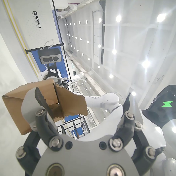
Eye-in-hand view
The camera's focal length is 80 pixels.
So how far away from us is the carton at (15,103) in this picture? Depth: 0.13 meters.
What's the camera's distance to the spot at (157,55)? 3.11 meters from the camera.
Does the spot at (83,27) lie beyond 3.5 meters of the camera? yes
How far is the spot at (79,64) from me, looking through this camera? Its depth is about 7.81 meters.
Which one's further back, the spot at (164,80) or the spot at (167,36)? The spot at (164,80) is farther.
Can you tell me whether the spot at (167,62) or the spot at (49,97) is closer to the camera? Closer: the spot at (49,97)
